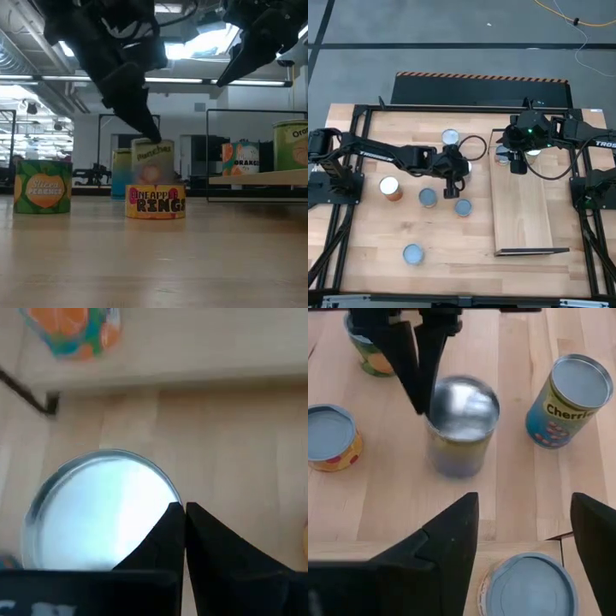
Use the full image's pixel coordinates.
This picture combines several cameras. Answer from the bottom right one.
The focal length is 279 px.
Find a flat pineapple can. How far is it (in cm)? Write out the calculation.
Location: (322, 436)
Opposite edges: (324, 405), (324, 470)
Size in the image = 470 − 405 = 65 px
True size ≈ 6.9 cm
Depth = focal length × true size / size in the image = 279 × 6.9 / 65 = 29.6 cm
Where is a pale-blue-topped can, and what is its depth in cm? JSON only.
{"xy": [529, 583], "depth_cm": 19.3}
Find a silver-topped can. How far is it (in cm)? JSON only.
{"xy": [463, 424], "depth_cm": 23.2}
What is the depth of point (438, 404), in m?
0.232
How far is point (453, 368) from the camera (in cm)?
37.7
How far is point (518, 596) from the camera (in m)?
0.189
